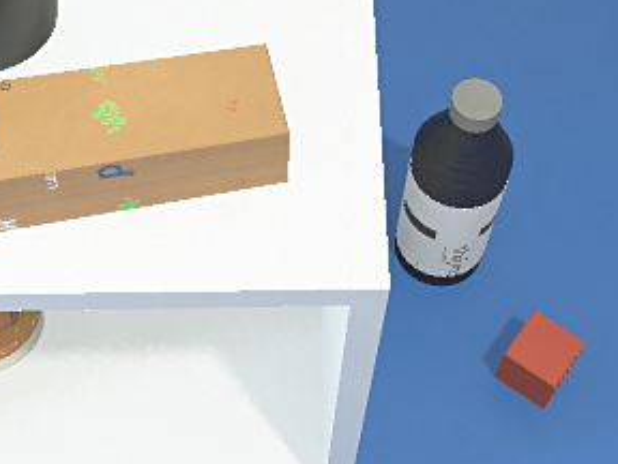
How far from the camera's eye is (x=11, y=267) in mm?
458

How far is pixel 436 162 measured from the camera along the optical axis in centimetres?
67.6

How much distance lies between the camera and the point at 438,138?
0.67 metres

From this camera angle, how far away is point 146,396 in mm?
729

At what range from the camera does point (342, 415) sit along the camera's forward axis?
1.905 ft

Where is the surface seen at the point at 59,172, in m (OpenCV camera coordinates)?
(-0.093, -0.023, 0.438)

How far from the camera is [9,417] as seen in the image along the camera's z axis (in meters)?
0.72

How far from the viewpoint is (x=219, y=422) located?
28.39 inches

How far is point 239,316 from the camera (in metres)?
0.76

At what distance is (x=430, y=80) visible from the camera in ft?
2.88
